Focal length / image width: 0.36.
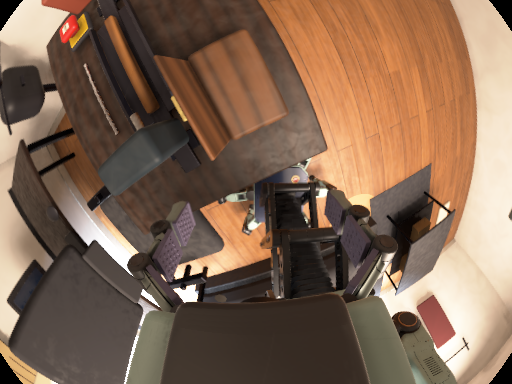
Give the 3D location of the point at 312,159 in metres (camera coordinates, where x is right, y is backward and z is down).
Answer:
(0.413, -1.274, -0.238)

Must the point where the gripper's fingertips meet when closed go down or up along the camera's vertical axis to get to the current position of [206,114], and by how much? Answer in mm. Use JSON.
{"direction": "up", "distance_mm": 157}

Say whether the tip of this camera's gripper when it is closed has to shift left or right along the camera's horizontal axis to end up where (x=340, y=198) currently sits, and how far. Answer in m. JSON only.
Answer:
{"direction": "right", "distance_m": 0.057}

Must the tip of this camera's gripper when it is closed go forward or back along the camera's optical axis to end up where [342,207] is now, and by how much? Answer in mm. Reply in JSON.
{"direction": "back", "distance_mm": 29}

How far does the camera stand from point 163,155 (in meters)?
0.225

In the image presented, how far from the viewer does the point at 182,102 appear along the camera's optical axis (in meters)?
0.243

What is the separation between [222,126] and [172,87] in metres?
0.150

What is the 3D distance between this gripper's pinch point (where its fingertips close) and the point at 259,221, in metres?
1.020

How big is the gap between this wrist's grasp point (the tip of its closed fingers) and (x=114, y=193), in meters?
0.250

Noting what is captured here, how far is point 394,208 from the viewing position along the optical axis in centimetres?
153.8

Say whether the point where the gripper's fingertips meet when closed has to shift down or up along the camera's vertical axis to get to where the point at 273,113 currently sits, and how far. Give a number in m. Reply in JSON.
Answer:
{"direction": "up", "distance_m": 0.175}

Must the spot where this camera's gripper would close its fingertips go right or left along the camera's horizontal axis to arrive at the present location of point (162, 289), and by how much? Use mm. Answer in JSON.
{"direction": "left", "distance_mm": 44}

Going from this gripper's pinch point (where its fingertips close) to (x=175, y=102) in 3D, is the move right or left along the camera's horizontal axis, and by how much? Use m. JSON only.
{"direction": "left", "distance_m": 0.130}

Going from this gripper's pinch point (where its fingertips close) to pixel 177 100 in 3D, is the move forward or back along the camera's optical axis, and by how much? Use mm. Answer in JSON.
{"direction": "forward", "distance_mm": 100}

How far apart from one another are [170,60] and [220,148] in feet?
0.633

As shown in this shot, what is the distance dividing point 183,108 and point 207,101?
103 mm

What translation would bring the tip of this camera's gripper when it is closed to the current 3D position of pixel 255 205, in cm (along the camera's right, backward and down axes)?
(-0.5, -94.8, 6.9)

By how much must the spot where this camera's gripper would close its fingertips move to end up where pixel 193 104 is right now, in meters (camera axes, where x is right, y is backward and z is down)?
(-0.109, -0.135, -0.162)

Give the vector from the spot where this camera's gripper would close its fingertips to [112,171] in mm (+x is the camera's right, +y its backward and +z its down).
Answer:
(-219, -75, -43)

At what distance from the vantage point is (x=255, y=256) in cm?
171.3
